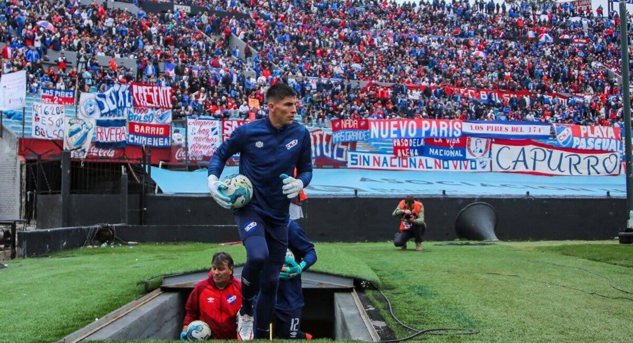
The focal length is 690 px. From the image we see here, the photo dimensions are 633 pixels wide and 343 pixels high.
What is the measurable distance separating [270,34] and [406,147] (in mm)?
15443

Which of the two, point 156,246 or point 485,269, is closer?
point 485,269

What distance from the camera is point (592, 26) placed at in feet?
168

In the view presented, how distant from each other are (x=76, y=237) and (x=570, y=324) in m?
14.0

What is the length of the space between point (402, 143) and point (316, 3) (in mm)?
21720

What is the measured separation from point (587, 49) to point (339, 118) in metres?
25.8

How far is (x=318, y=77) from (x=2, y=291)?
2578cm

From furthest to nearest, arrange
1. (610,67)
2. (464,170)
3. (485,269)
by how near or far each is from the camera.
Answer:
(610,67) > (464,170) > (485,269)

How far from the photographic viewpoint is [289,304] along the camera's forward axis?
655 cm

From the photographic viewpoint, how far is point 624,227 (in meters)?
22.6

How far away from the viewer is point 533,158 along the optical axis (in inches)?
1000

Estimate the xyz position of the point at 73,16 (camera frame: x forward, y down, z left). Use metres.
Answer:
(30.86, -6.96, 10.88)

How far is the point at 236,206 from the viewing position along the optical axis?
564 centimetres

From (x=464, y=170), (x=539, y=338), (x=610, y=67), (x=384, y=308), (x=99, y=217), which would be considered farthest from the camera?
(x=610, y=67)

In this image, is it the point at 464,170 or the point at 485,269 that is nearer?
the point at 485,269

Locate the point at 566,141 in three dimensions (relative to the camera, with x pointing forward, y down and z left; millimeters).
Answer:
(26297, -1138, -9554)

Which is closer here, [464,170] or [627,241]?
[627,241]

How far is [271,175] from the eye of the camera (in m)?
5.83

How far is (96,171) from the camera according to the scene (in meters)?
22.3

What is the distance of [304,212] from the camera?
70.6ft

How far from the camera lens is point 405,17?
47.1 metres

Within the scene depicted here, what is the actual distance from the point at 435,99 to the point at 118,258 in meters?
22.5

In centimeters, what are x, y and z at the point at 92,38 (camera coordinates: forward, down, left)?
(3003, -581, 976)
